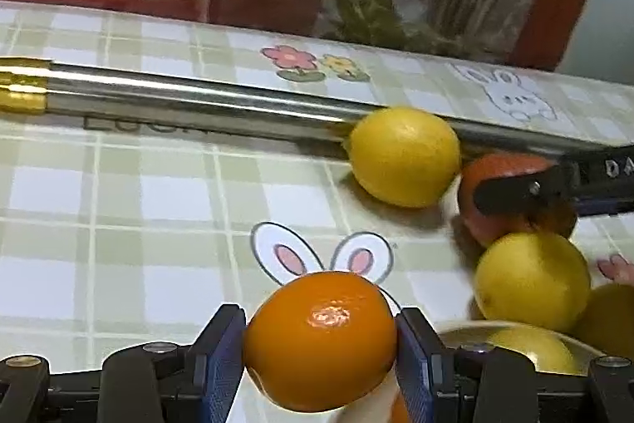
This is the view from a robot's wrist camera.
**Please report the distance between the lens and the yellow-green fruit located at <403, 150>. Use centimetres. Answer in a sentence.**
The z-distance from the camera to the yellow-green fruit located at <403, 150> is 32.1 centimetres.

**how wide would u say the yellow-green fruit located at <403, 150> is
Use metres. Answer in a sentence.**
The yellow-green fruit located at <403, 150> measures 0.060 metres across.

